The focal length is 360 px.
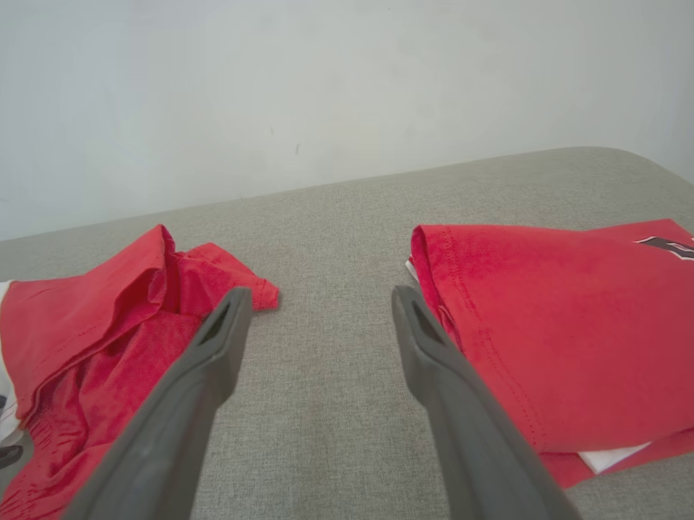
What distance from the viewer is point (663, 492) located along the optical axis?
0.158m

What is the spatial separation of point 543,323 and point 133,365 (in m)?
0.228

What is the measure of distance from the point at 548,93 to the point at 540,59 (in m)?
0.052

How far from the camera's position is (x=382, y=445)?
0.609 ft

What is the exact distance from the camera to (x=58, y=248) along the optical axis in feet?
1.299

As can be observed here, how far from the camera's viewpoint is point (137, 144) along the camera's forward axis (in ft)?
1.784

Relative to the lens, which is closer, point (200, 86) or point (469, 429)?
point (469, 429)

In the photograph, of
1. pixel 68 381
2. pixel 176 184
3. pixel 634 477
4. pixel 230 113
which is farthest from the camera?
pixel 176 184

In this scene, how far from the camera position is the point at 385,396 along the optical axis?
20.3 centimetres

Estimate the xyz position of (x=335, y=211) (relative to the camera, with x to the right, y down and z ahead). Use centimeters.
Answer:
(-1.3, -5.0, 36.6)

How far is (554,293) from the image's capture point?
0.665 ft

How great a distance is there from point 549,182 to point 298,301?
286mm

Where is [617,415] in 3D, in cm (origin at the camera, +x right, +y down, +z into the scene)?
(12.1, 6.9, 15.8)

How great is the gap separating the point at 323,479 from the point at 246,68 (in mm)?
507

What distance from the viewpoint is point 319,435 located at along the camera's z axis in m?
0.192

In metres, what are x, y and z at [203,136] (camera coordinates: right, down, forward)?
(-0.225, -0.194, 0.541)

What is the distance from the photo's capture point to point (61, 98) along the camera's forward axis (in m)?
0.497

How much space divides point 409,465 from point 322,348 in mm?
85

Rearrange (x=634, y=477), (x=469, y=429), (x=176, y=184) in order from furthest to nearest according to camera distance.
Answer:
1. (x=176, y=184)
2. (x=634, y=477)
3. (x=469, y=429)

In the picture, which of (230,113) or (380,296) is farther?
(230,113)

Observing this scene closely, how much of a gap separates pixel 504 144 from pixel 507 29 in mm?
161

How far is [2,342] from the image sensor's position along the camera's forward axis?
0.220 m

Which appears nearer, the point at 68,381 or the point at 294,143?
the point at 68,381
